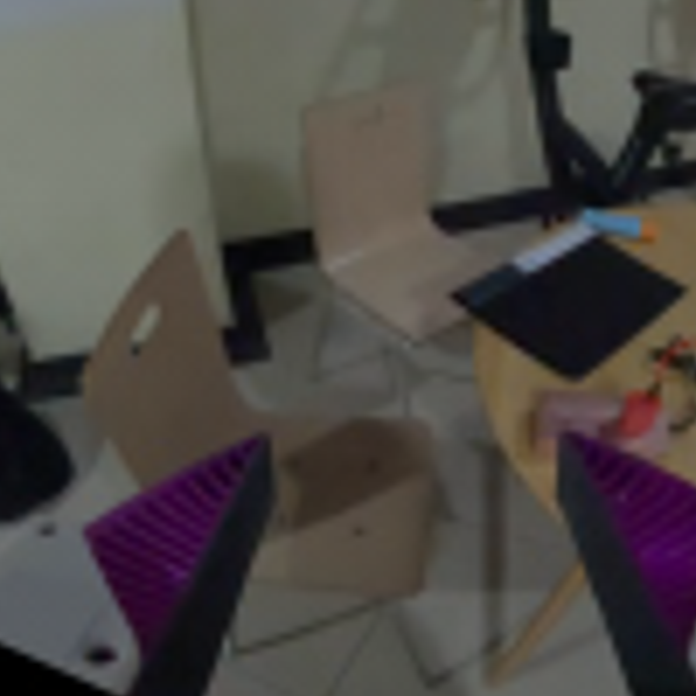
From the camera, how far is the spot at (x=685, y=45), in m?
The camera is 2.238 m from the spot at (x=685, y=45).
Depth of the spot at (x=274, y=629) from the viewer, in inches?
Depth: 50.6 in.
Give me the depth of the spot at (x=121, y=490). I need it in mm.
Roughly 1601 mm from the viewpoint.
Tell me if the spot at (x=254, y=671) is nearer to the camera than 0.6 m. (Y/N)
N
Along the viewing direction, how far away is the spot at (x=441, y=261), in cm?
Looks like 162.6 cm.
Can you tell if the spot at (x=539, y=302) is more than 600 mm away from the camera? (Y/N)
Y
